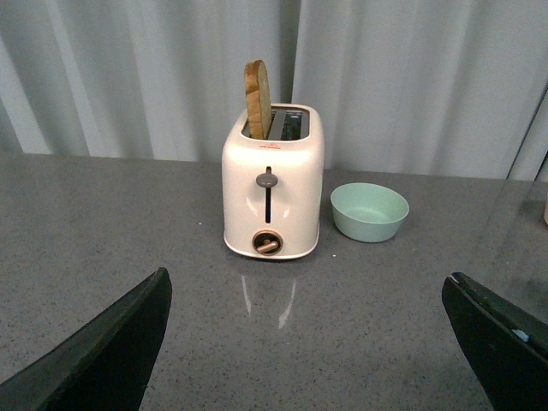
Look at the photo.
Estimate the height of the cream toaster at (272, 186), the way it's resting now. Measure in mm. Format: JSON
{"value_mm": 167}
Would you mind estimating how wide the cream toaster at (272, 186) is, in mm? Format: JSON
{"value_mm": 120}
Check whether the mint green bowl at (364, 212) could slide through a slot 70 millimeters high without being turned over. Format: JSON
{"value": true}
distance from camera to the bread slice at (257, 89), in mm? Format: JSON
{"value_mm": 423}
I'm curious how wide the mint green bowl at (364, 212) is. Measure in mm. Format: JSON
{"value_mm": 113}
